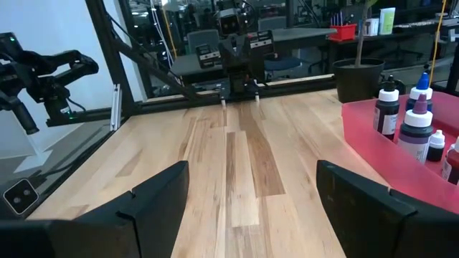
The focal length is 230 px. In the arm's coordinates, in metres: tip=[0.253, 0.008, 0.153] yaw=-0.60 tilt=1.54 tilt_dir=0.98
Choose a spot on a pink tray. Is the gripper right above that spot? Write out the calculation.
Pink tray: at (413, 178)
Spot straight below the gripper: below the image
Offset right in the image ≈ 0.181 m
Offset up in the image ≈ 0.134 m
Image right, in the arm's axes = (cos(yaw), sin(yaw)) = (cos(-0.60), sin(-0.60)) = (0.825, -0.565)
Image up, in the arm's axes = (-sin(yaw), cos(yaw)) = (0.565, 0.825)
Move = offset right × image right + offset up × image up = 0.181 × (0.825, -0.565) + 0.134 × (0.565, 0.825) = (0.225, 0.008) m
New position = tip + move = (0.253, 0.008) + (0.225, 0.008) = (0.478, 0.016) m
Length of the move = √(0.225² + 0.008²) = 0.225 m
Lined up (within 0.02 m)? 0.225 ≥ 0.02, so no
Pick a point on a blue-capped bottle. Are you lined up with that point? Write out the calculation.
Blue-capped bottle: at (421, 89)
Spot straight below the gripper: below the image
Offset right in the image ≈ 0.280 m
Offset up in the image ≈ 0.270 m
Image right, in the arm's axes = (cos(yaw), sin(yaw)) = (cos(-0.60), sin(-0.60)) = (0.825, -0.565)
Image up, in the arm's axes = (-sin(yaw), cos(yaw)) = (0.565, 0.825)
Move = offset right × image right + offset up × image up = 0.280 × (0.825, -0.565) + 0.270 × (0.565, 0.825) = (0.384, 0.065) m
New position = tip + move = (0.253, 0.008) + (0.384, 0.065) = (0.637, 0.073) m
Length of the move = √(0.384² + 0.065²) = 0.389 m
Lined up (within 0.02 m)? 0.389 ≥ 0.02, so no
